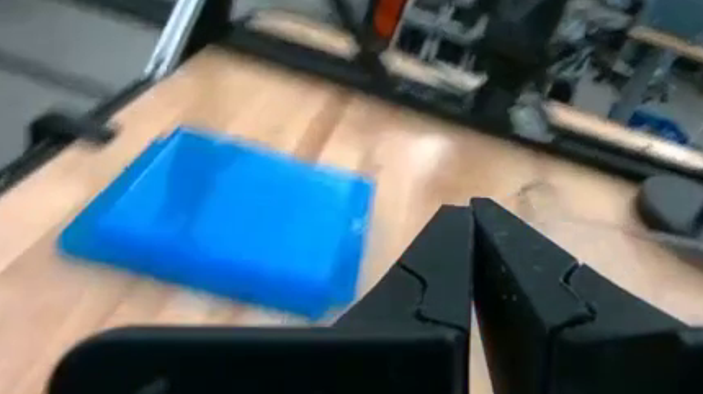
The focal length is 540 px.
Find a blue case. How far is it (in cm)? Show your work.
Pixel: (228, 219)
Endpoints: (109, 186), (362, 253)
Span in pixels = sqrt((362 - 109)^2 + (253 - 186)^2) = 262 px
Actual span ≈ 17.6 cm
Distance = focal length * actual span / span in pixels = 540 * 17.6 / 262 = 36.3 cm
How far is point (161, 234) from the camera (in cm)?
33.3
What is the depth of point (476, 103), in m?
0.665
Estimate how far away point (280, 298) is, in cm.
33.1
